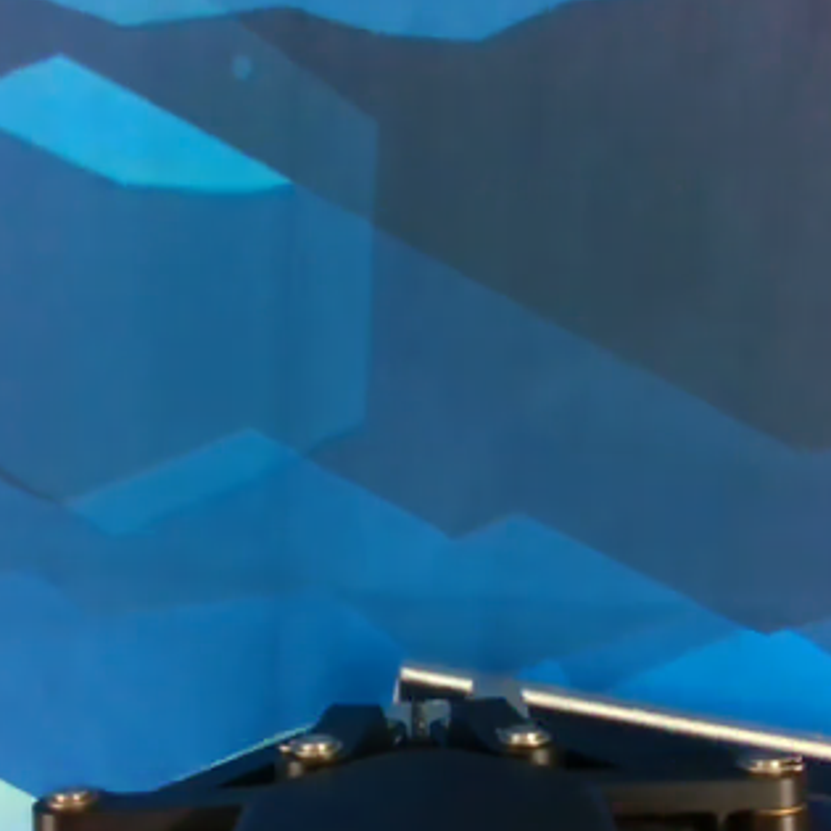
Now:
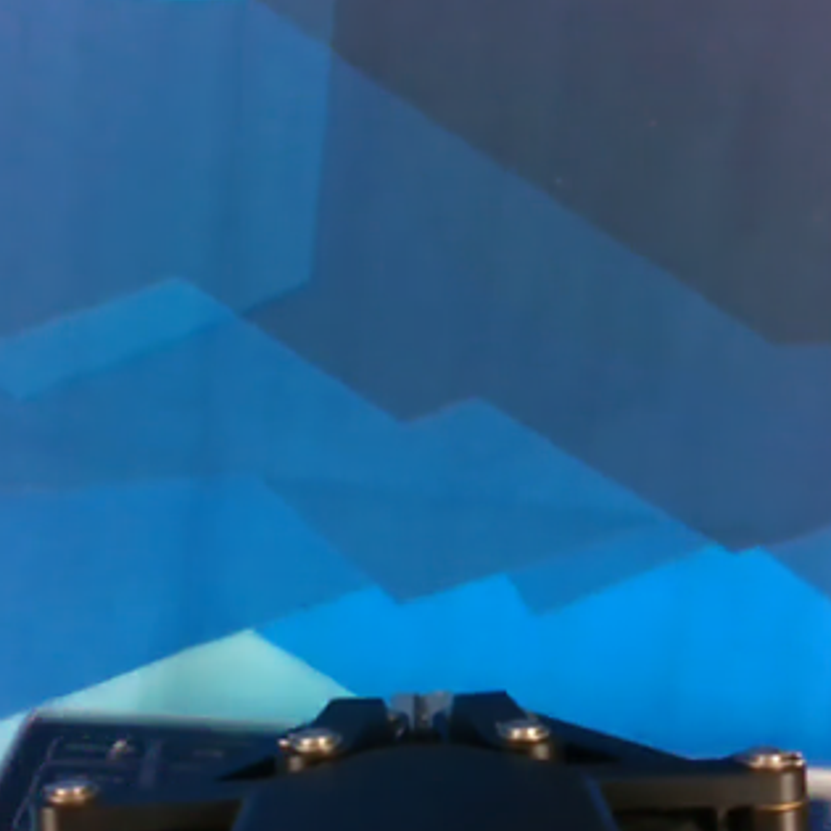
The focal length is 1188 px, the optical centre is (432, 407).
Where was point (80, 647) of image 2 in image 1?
[185, 740]
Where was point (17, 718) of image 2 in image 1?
hidden
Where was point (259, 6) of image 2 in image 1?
[305, 191]
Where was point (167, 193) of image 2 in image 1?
[232, 357]
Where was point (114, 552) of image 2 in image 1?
[208, 661]
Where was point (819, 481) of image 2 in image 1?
out of view
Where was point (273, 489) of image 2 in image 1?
[342, 601]
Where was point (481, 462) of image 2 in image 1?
[527, 569]
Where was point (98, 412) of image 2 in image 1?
[186, 545]
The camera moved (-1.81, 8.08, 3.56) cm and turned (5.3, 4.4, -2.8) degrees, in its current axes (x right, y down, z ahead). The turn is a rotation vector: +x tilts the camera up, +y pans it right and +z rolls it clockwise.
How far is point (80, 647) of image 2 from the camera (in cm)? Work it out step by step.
In image 1: (185, 740)
Lens distortion: small
With the camera's turn undone = (185, 740) rotated by (-5.3, -4.4, 2.8) degrees = (59, 855)
Parallax in y = 855 - 647 = 208 px
Pixels from centre = 855 - 407 = 448 px
Depth = (focal length * move down - pixels from centre * move ahead) / parallax = (1188 * 8.08 - 448 * 3.56) / 208 = (9599.04 - 1594.88) / 208 = 8004.16 / 208 = 38.5 cm
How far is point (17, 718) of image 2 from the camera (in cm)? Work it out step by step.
In image 1: hidden, so can't triangulate
Estimated depth ~ 38.6 cm
